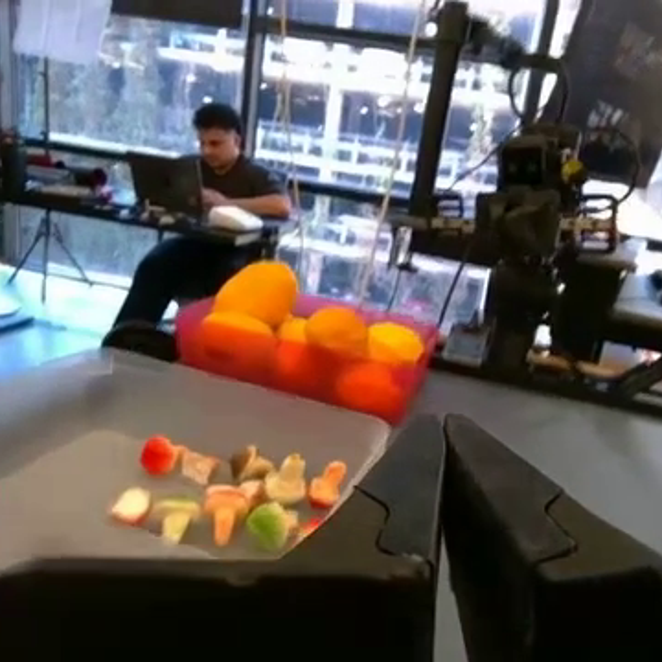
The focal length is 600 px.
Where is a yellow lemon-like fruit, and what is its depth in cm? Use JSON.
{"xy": [337, 330], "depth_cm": 57.4}
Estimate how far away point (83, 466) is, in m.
0.43
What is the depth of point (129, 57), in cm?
327.5
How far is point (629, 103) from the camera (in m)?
1.25
